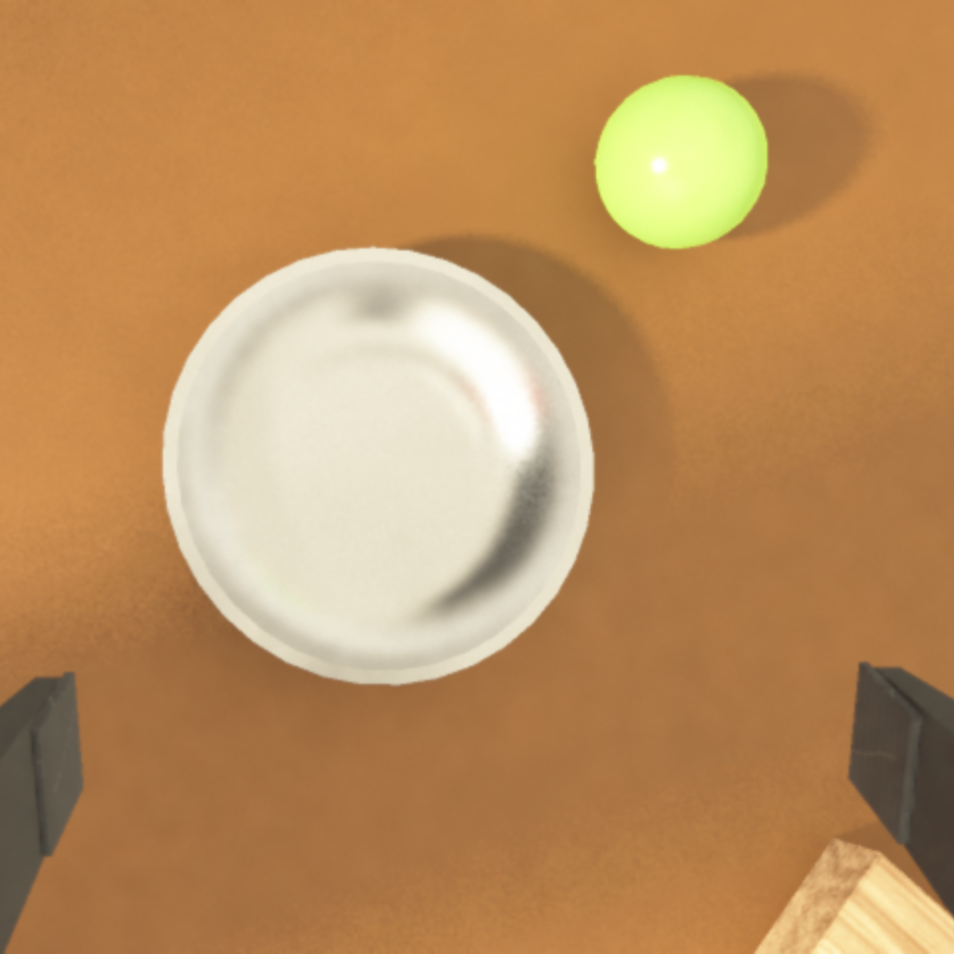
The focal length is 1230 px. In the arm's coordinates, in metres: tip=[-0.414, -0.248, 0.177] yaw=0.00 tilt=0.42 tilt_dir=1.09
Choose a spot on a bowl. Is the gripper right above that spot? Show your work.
Bowl: pixel (378, 466)
Where the gripper would land: (301, 673)
Error right in the picture ≈ 0.017 m
Error up in the picture ≈ 0.047 m
Picture right, in the arm's axes = (cos(yaw), sin(yaw)) = (cos(0.00), sin(0.00)) = (1.000, 0.000)
Picture up, in the arm's axes = (-sin(yaw), cos(yaw)) = (0.000, 1.000)
Move = error right * picture right + error up * picture up = 0.017 * (1.000, 0.000) + 0.047 * (0.000, 1.000) = (0.017, 0.047) m
Target = tip + move = (-0.414, -0.248) + (0.017, 0.047) = (-0.397, -0.201) m
Length of the move = sqrt(0.017^2 + 0.047^2) = 0.050 m
Lined up (within 0.02 m)? 0.050 >= 0.02, so no
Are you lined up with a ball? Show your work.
Ball: pixel (682, 161)
Where the gripper would land: (301, 673)
Error right in the picture ≈ 0.080 m
Error up in the picture ≈ 0.113 m
Picture right, in the arm's axes = (cos(yaw), sin(yaw)) = (cos(0.00), sin(0.00)) = (1.000, 0.000)
Picture up, in the arm's axes = (-sin(yaw), cos(yaw)) = (0.000, 1.000)
Move = error right * picture right + error up * picture up = 0.080 * (1.000, 0.000) + 0.113 * (0.000, 1.000) = (0.080, 0.113) m
Target = tip + move = (-0.414, -0.248) + (0.080, 0.113) = (-0.334, -0.135) m
Length of the move = sqrt(0.080^2 + 0.113^2) = 0.138 m
Lined up (within 0.02 m)? 0.138 >= 0.02, so no
